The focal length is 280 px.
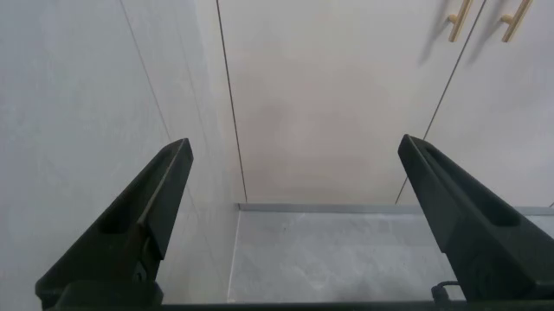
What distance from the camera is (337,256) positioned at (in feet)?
2.480

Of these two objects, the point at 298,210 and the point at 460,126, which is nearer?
the point at 460,126

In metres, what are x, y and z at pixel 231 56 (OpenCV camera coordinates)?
(-0.078, -0.178, 0.490)

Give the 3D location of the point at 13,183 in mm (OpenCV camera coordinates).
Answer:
(-134, 13, 142)

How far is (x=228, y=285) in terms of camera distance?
68.6 cm

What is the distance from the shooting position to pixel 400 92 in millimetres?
535

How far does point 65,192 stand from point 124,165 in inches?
2.60

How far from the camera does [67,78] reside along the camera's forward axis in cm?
17.5

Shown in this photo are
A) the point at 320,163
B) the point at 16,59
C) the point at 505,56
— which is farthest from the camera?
the point at 320,163

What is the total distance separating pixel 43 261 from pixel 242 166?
529 mm

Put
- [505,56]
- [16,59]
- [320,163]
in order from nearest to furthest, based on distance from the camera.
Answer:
1. [16,59]
2. [505,56]
3. [320,163]

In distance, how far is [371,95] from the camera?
0.542 m

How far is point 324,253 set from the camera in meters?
0.761

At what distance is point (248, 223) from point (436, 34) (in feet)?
2.091

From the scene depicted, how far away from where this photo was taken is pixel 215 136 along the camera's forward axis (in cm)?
56.3

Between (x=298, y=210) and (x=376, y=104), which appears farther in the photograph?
(x=298, y=210)

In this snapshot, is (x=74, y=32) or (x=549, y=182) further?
(x=549, y=182)

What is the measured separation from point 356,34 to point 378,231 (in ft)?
1.846

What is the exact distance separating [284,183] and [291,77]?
29.9cm

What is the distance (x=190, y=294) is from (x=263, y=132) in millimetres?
339

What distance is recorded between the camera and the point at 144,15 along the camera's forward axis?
26.5cm

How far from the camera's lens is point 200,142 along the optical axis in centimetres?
45.7

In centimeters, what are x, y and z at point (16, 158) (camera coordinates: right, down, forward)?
(-13.4, 0.0, 14.4)
